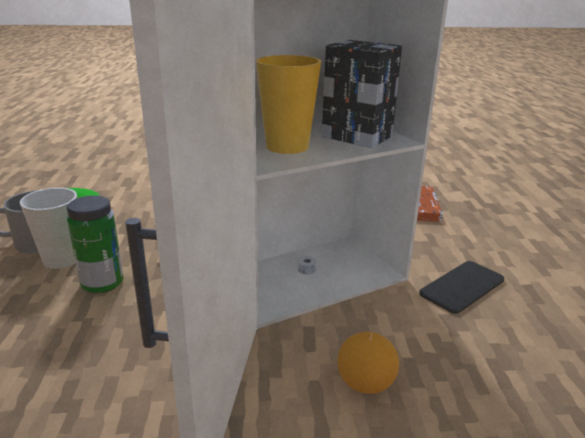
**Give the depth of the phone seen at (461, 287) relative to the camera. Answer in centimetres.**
Its depth is about 79.3 cm.

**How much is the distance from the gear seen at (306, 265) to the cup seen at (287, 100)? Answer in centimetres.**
Roughly 28.4 cm in a straight line.

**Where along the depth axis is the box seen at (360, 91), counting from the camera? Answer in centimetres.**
About 67.8 cm from the camera.

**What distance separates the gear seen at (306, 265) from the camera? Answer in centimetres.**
Its depth is about 81.4 cm.

